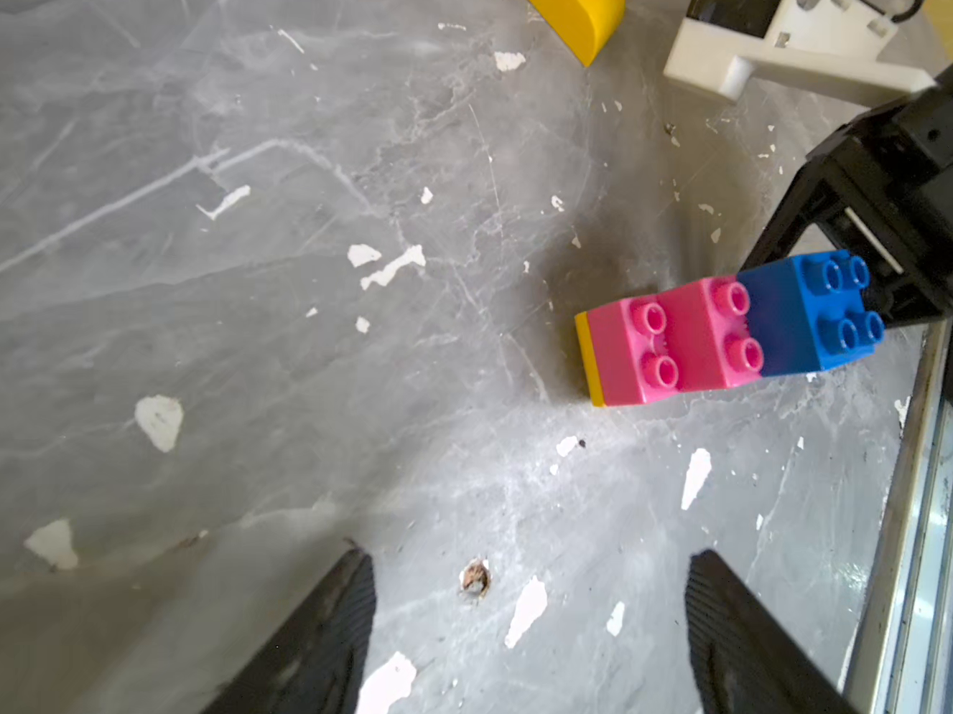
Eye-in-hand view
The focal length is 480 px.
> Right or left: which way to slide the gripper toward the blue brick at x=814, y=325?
Pretty sure it's right.
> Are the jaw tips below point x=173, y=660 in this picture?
No.
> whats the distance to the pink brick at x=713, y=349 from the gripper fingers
About 8.2cm.
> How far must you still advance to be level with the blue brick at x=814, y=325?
5.5cm from the fingertips.
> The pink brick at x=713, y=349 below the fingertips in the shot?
No.
